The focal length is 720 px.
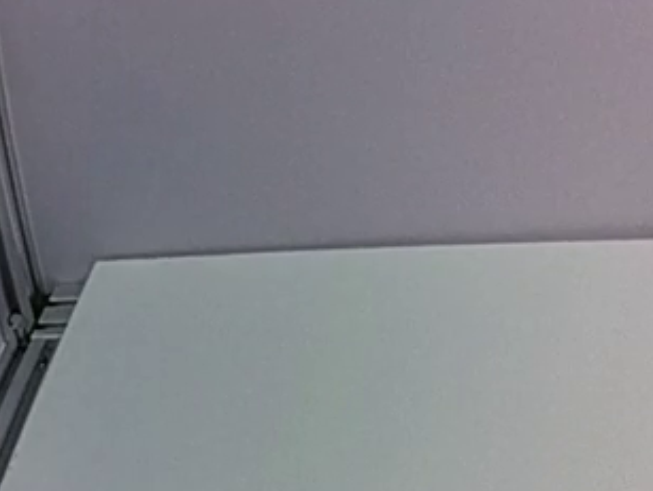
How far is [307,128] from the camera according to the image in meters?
0.470

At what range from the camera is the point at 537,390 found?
36.1cm

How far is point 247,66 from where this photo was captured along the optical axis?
44.9cm

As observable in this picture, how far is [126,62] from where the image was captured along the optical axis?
1.448ft

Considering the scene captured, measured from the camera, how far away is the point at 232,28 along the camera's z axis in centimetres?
43.7

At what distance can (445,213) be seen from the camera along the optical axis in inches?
19.85

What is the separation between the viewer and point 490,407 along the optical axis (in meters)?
0.349

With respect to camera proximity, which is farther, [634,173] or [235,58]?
[634,173]

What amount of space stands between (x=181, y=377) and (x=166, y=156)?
0.536ft

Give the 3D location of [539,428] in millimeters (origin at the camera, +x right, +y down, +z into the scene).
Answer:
(104, 87, 335)

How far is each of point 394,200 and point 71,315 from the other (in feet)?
0.751

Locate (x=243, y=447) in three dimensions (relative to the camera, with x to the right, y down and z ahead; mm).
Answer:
(-39, 94, 329)

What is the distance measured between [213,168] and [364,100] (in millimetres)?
110

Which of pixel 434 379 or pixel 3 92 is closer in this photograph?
pixel 434 379

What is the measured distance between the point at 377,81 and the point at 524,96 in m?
0.100

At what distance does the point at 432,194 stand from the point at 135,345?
22.5cm

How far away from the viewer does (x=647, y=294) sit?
44.1 cm

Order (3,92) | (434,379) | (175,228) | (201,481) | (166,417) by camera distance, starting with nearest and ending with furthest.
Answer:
(201,481)
(166,417)
(434,379)
(3,92)
(175,228)

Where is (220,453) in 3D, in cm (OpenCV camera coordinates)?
(-4.9, 9.7, 32.5)

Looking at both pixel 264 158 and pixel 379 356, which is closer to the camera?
pixel 379 356

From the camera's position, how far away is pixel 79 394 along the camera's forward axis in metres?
0.366

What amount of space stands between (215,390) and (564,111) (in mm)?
297

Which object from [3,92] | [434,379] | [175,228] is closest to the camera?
[434,379]
